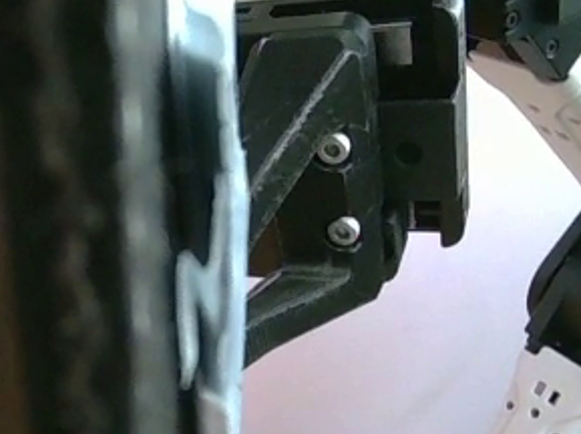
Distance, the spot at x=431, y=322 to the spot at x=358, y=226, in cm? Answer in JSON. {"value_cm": 64.7}
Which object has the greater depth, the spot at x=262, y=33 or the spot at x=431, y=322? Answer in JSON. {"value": "spot at x=431, y=322"}
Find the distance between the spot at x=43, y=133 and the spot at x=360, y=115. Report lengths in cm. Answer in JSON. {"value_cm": 12.4}
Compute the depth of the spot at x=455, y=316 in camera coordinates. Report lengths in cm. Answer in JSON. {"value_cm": 80.3}
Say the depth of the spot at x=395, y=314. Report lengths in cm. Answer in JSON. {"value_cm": 80.6}
